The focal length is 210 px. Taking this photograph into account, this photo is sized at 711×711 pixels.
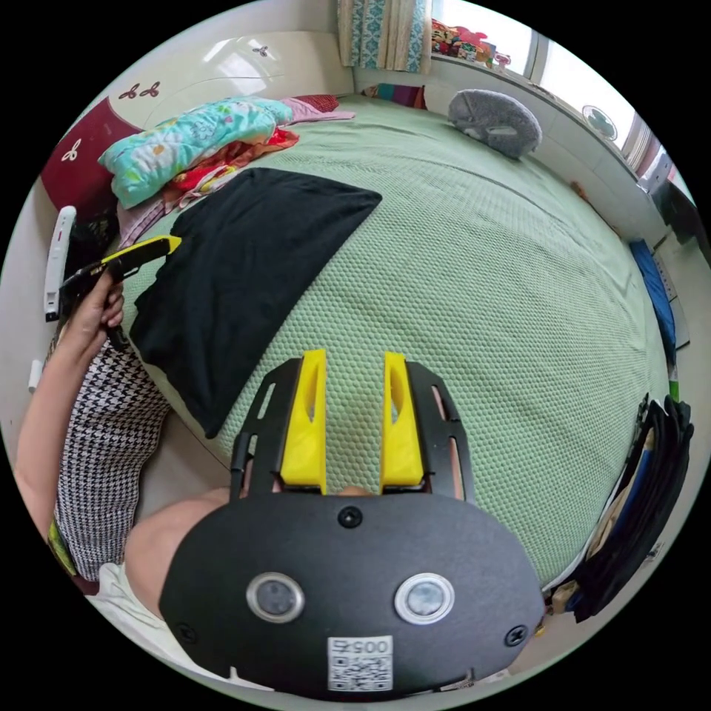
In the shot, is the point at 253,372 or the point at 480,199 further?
the point at 480,199

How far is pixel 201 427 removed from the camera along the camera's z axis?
0.170 m

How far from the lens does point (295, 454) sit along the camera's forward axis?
66 millimetres

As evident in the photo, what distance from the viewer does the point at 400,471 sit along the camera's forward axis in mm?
61

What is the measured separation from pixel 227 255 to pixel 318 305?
0.145 m

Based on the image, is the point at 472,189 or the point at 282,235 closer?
the point at 282,235

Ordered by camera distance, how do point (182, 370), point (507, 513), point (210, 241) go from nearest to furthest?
point (507, 513) → point (182, 370) → point (210, 241)

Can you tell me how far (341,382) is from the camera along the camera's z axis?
169 millimetres

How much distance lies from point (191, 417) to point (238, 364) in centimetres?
9.1

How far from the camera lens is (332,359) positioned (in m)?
0.175

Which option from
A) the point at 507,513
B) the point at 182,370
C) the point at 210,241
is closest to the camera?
the point at 507,513

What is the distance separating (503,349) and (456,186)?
29.4cm

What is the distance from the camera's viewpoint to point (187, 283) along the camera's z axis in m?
0.203

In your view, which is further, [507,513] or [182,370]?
[182,370]

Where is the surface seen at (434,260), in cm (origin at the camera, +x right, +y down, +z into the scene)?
(8.4, -10.9, 20.2)

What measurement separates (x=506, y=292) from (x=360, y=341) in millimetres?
178

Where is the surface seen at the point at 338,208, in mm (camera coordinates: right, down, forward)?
(-23, -190, 218)

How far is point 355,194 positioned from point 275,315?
0.197 meters

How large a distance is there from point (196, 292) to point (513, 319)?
363 mm

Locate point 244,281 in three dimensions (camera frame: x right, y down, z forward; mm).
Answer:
(-122, -85, 196)

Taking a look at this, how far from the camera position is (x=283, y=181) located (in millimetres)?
239

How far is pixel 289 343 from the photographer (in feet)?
0.592

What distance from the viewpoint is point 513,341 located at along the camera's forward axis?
17.4 cm
